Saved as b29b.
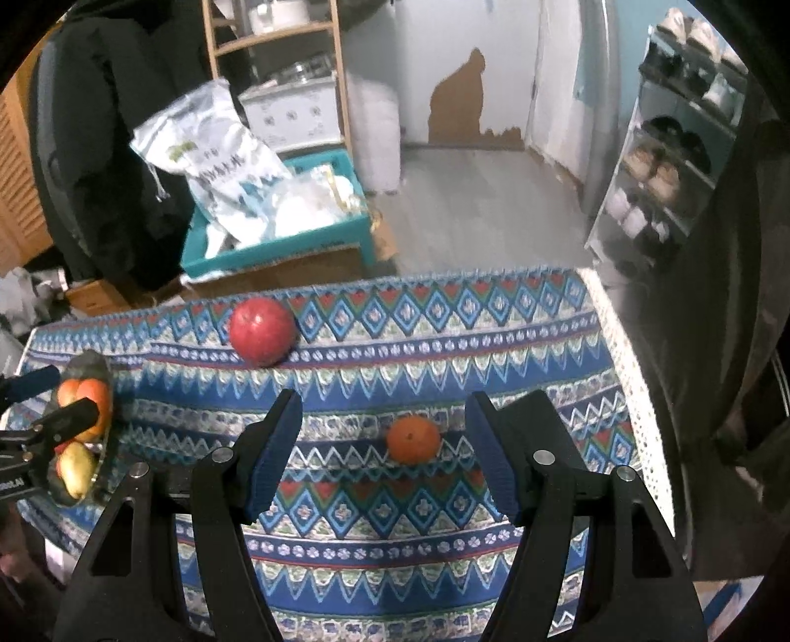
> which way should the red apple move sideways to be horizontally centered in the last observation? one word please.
right
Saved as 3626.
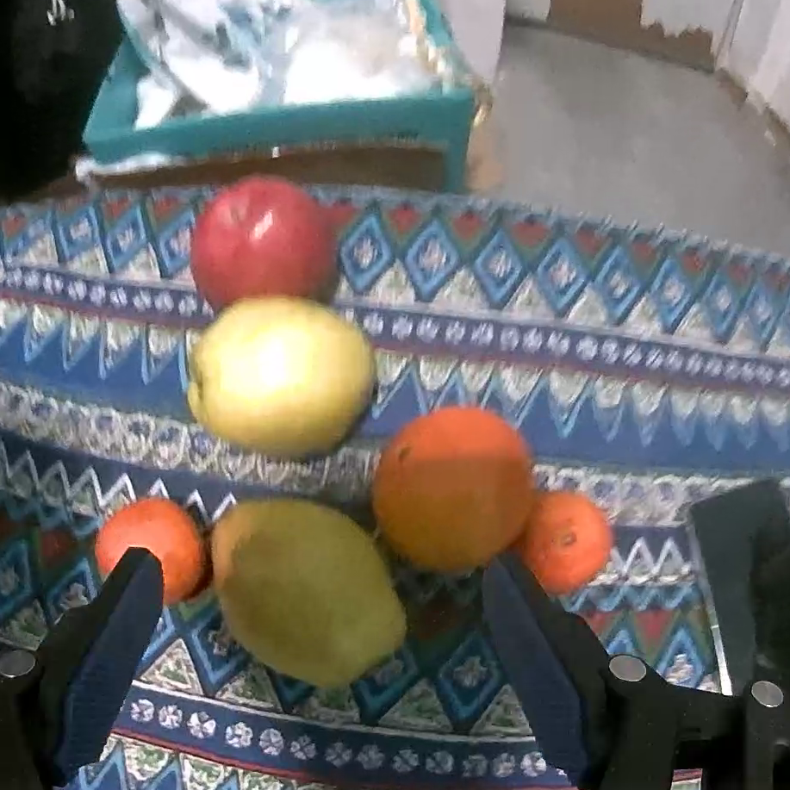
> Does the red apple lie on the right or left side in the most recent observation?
left
